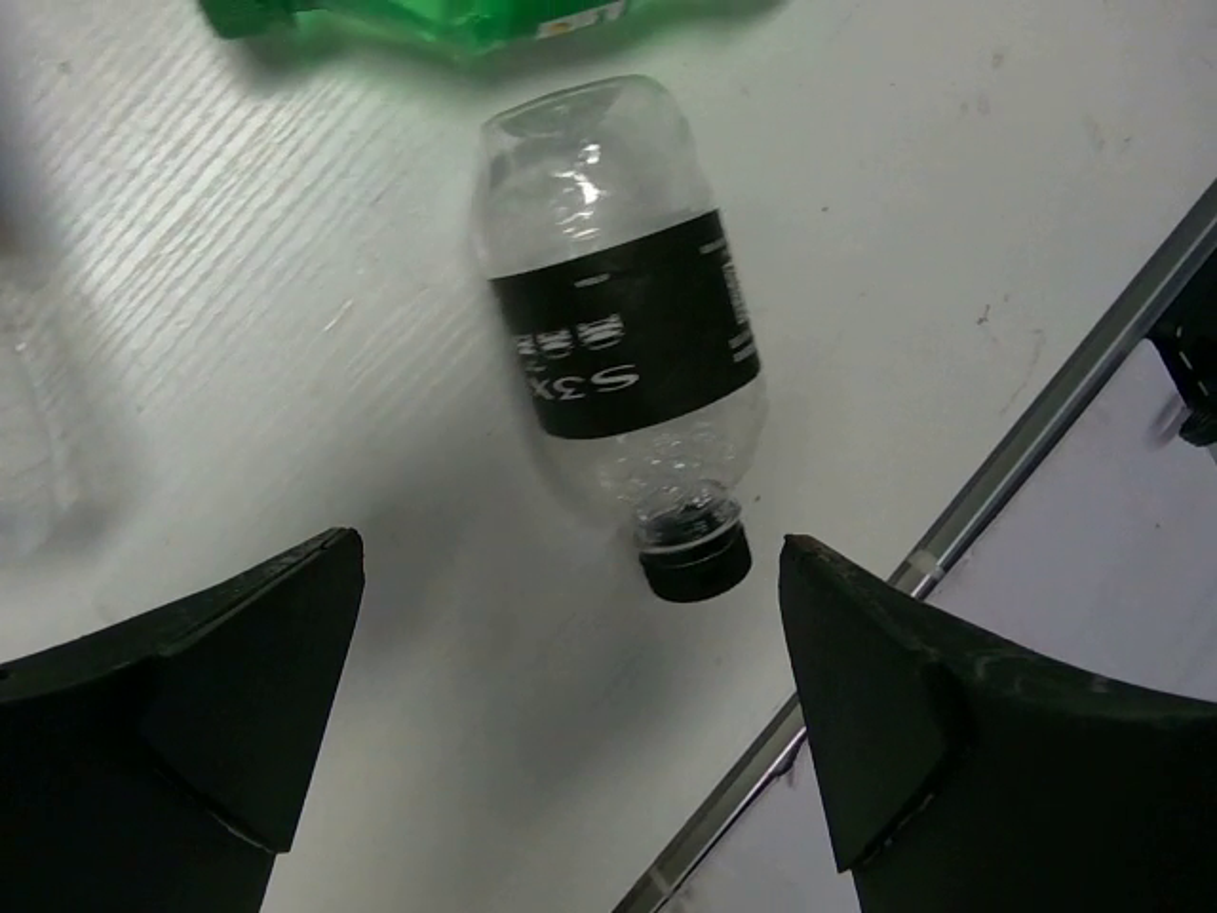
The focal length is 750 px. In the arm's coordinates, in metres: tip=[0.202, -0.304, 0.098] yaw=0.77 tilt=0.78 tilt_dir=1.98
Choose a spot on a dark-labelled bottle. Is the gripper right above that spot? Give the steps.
Dark-labelled bottle: pixel (618, 371)
Going straight down, the gripper lands at: (488, 476)
Gap right in the picture ≈ 0.020 m
Gap up in the picture ≈ 0.034 m
Picture right, in the arm's axes = (cos(yaw), sin(yaw)) = (cos(0.77), sin(0.77)) = (0.718, 0.696)
Picture up, in the arm's axes = (-sin(yaw), cos(yaw)) = (-0.696, 0.718)
Move = gap right × picture right + gap up × picture up = 0.020 × (0.718, 0.696) + 0.034 × (-0.696, 0.718) = (-0.009, 0.038) m
Target = tip + move = (0.202, -0.304) + (-0.009, 0.038) = (0.193, -0.266) m
Length of the move = √((-0.009)² + 0.038²) = 0.039 m
Lined up (within 0.02 m)? 0.039 ≥ 0.02, so no
